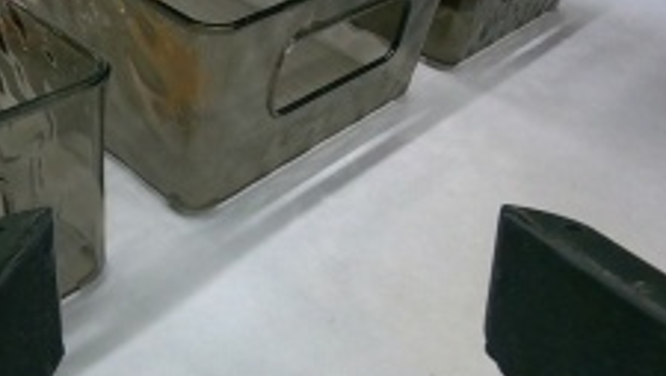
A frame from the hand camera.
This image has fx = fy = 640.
The spot at pixel (x=655, y=327) sits 7.6 cm from the camera.
The spot at pixel (x=149, y=45) sits 19.8 cm from the camera.
The spot at pixel (x=300, y=31) sits 21.6 cm from the camera.
The spot at pixel (x=134, y=333) sits 18.8 cm from the camera.
